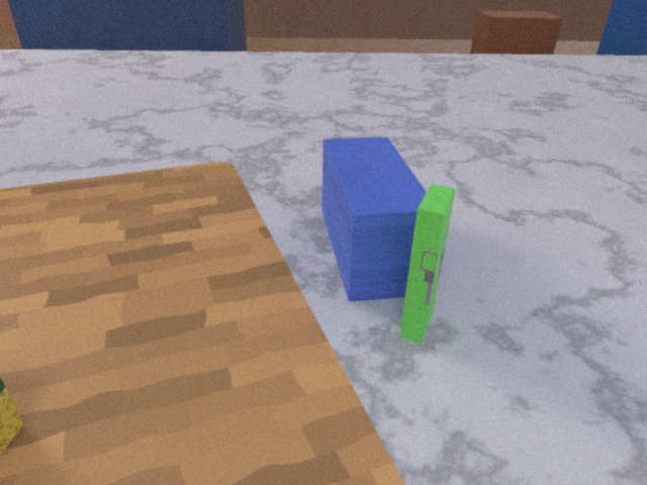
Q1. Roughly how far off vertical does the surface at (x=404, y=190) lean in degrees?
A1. 90

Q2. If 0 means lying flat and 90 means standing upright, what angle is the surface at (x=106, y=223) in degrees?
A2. 0

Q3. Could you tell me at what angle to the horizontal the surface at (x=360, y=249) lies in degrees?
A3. 90

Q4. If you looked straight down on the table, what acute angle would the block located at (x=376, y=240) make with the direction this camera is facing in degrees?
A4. 9

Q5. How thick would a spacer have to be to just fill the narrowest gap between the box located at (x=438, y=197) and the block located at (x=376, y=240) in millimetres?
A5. 9

